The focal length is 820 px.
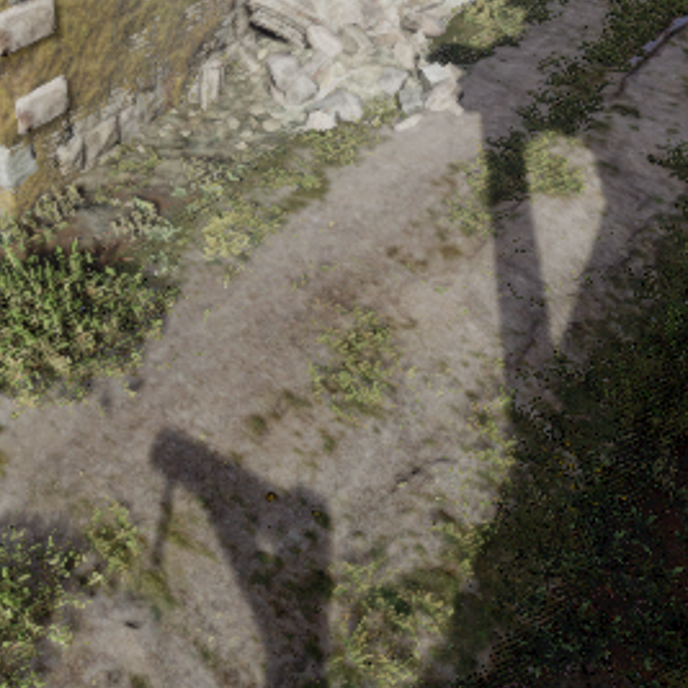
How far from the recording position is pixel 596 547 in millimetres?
6538

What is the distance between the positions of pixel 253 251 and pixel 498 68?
4558 millimetres

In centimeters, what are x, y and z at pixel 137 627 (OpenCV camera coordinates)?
(-146, 197, 560)

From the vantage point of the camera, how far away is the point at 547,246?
858 centimetres

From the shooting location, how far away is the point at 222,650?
5.56 meters

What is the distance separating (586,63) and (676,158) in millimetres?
2146

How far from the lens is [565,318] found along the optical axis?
26.0 feet

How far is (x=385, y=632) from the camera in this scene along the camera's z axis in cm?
581

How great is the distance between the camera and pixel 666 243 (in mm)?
8792

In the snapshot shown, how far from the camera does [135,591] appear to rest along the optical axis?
5774mm

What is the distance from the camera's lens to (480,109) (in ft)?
33.1

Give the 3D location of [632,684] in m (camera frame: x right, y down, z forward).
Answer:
(1.93, 2.33, 5.93)

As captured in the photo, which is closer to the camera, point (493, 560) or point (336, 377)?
point (493, 560)

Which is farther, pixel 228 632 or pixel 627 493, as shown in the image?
pixel 627 493

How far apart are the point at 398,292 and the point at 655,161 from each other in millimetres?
3673

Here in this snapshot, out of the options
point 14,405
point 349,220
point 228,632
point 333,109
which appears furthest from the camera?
point 333,109

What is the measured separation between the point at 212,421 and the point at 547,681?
314 centimetres

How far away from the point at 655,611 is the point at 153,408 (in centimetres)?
413

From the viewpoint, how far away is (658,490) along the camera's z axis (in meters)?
7.01

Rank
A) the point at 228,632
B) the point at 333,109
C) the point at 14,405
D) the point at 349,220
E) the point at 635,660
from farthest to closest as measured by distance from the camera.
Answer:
the point at 333,109 → the point at 349,220 → the point at 14,405 → the point at 635,660 → the point at 228,632

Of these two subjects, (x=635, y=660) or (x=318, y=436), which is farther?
(x=318, y=436)

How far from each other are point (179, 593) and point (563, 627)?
2.73 metres

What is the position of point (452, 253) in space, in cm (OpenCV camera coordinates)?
(103, -90, 841)
